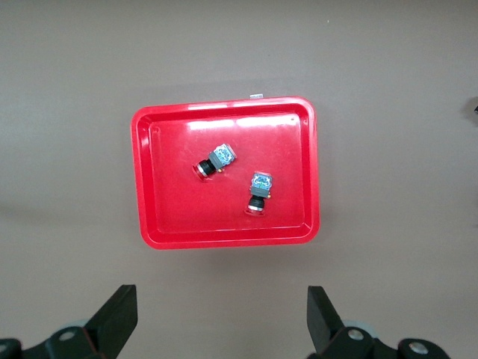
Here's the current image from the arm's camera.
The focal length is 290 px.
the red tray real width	13.0 inches
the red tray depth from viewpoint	22.1 inches
